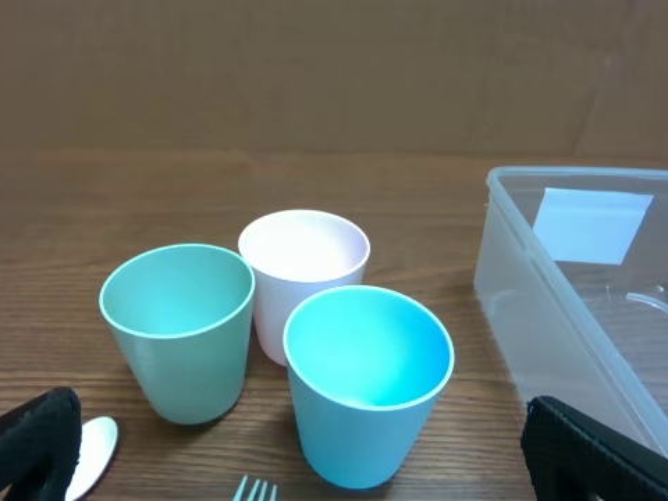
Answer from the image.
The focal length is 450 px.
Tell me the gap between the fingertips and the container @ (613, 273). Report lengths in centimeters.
37.1 cm
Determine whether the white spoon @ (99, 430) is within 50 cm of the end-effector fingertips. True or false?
true
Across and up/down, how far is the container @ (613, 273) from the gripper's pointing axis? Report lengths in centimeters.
25.2 cm to the right and 10.5 cm down
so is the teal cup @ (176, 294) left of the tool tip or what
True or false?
true
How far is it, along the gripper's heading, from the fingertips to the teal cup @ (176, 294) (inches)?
6.5 in
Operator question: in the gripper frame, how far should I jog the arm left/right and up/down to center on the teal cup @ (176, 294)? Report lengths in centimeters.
7.9 cm to the left and 7.2 cm down
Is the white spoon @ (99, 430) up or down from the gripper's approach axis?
down
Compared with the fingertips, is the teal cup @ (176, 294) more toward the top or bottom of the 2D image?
top
